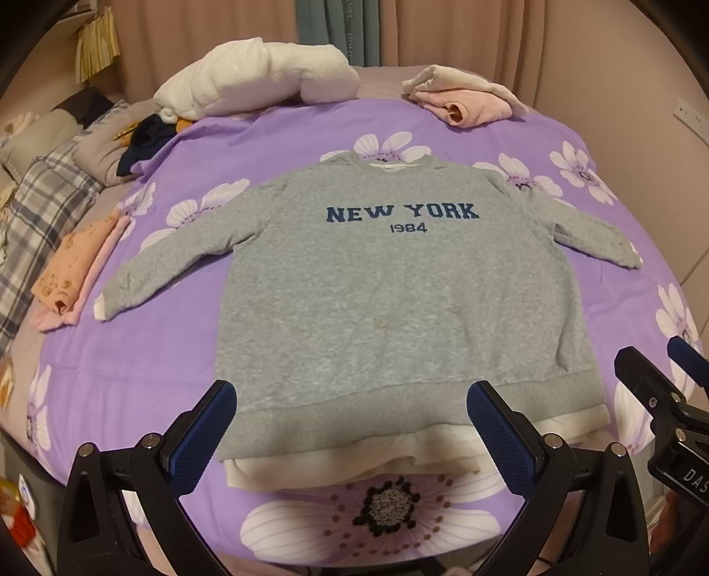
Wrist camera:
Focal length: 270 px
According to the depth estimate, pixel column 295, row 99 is 52.6 cm from the camera.
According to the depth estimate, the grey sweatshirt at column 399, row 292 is 27.9 cm from the camera.
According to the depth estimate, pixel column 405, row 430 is 18.6 cm from the camera.
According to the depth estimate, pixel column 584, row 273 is 29.1 cm from the camera.
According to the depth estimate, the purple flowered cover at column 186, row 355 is 25.1 cm from the camera.
